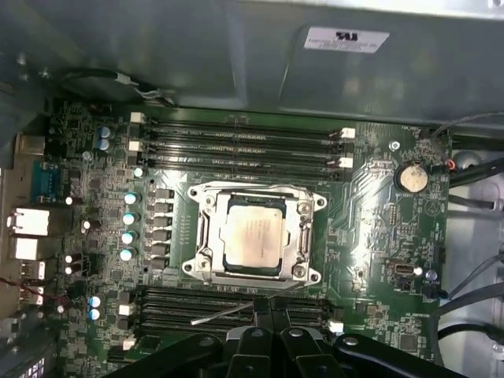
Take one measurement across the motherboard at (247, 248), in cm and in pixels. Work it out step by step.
Real size ≈ 28.6 cm
Opposite edges: (58, 238), (443, 260)
Apparent size = sqrt((443 - 58)^2 + (260 - 238)^2) = 386 px
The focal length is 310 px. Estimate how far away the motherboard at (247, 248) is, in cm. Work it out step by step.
Depth = focal length * real size / apparent size = 310 * 28.6 / 386 = 23.0 cm
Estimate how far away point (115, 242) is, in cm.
23.2
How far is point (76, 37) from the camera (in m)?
0.143
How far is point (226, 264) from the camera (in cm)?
22.9
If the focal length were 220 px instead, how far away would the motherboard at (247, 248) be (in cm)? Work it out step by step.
Depth = focal length * real size / apparent size = 220 * 28.6 / 386 = 16.3 cm
